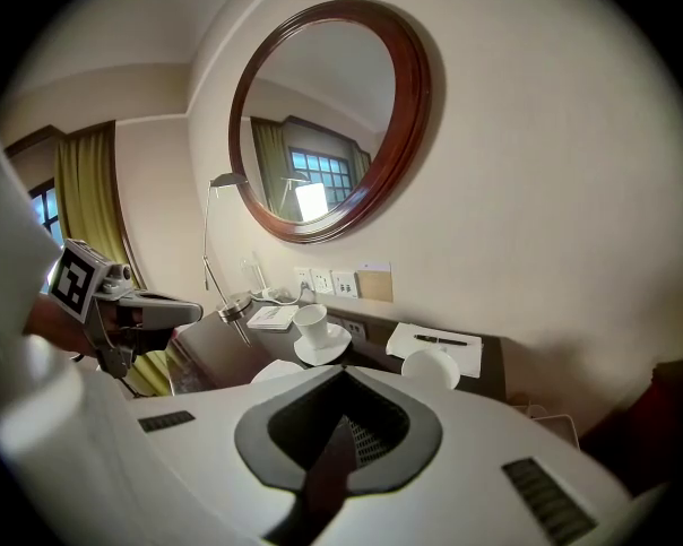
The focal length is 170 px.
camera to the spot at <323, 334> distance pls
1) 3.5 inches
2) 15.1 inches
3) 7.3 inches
2

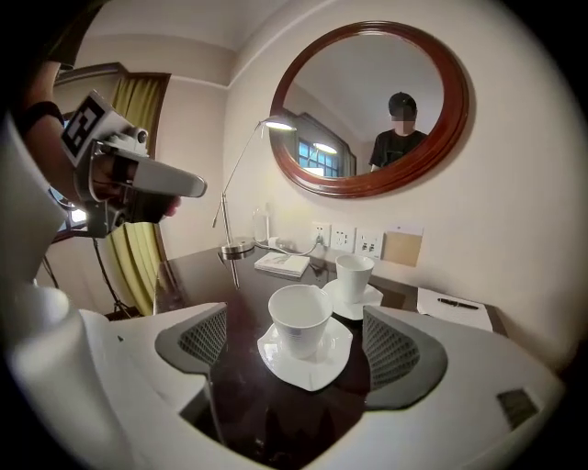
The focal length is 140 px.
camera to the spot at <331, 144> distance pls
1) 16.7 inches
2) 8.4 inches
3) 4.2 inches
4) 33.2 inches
1

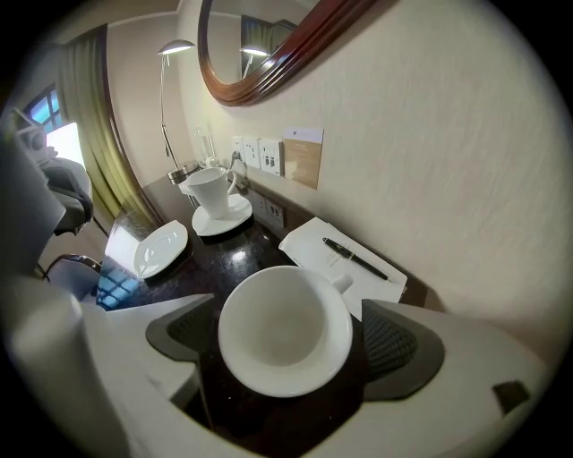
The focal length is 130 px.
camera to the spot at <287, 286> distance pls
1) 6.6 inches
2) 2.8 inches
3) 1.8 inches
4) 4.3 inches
4

